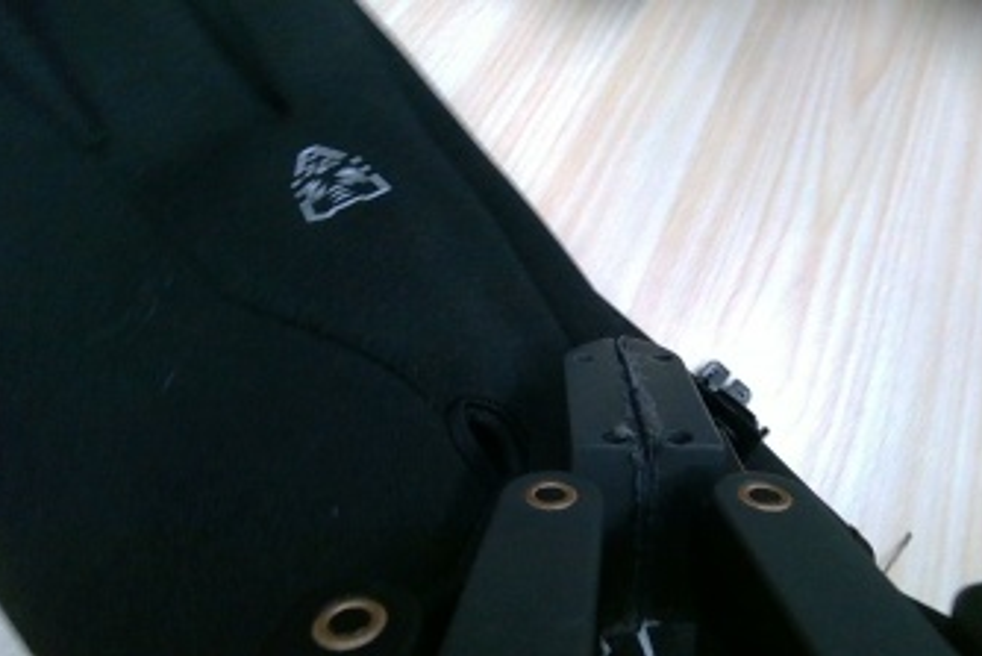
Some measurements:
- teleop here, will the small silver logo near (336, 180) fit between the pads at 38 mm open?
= Yep.
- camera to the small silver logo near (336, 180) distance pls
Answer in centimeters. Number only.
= 12.3
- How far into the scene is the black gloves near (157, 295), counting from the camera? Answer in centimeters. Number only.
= 9.9
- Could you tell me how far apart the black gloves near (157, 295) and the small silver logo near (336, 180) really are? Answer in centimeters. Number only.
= 3.9
